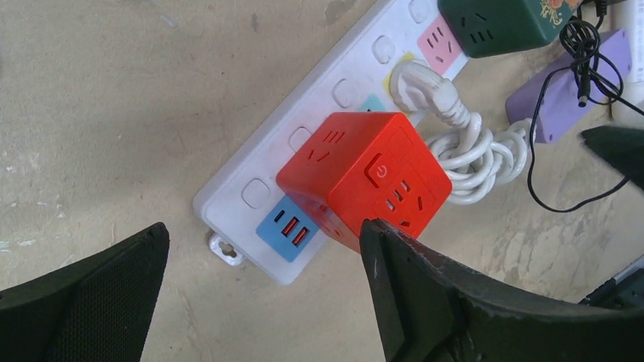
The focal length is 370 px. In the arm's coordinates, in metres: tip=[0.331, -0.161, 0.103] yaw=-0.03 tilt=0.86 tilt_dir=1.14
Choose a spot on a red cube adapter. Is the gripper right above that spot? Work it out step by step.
Red cube adapter: pixel (363, 172)
Where the gripper would land: (230, 201)
Gap right in the image ≈ 0.046 m
Gap up in the image ≈ 0.019 m
Image right, in the arm's axes = (cos(yaw), sin(yaw)) = (cos(-0.03), sin(-0.03)) = (1.000, -0.030)
Image up, in the arm's axes = (-sin(yaw), cos(yaw)) = (0.030, 1.000)
Move = gap right × image right + gap up × image up = 0.046 × (1.000, -0.030) + 0.019 × (0.030, 1.000) = (0.047, 0.018) m
New position = tip + move = (0.331, -0.161) + (0.047, 0.018) = (0.378, -0.143) m
Distance to move = √(0.047² + 0.018²) = 0.050 m
Lined up (within 0.02 m)? 0.050 ≥ 0.02, so no
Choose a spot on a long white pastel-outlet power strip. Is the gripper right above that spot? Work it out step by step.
Long white pastel-outlet power strip: pixel (268, 233)
Where the gripper would land: (230, 201)
Gap right in the image ≈ 0.024 m
Gap up in the image ≈ -0.021 m
Image right, in the arm's axes = (cos(yaw), sin(yaw)) = (cos(-0.03), sin(-0.03)) = (1.000, -0.030)
Image up, in the arm's axes = (-sin(yaw), cos(yaw)) = (0.030, 1.000)
Move = gap right × image right + gap up × image up = 0.024 × (1.000, -0.030) + (-0.021) × (0.030, 1.000) = (0.023, -0.022) m
New position = tip + move = (0.331, -0.161) + (0.023, -0.022) = (0.354, -0.183) m
Distance to move = √(0.023² + (-0.022)²) = 0.032 m
Lined up (within 0.02 m)? 0.032 ≥ 0.02, so no
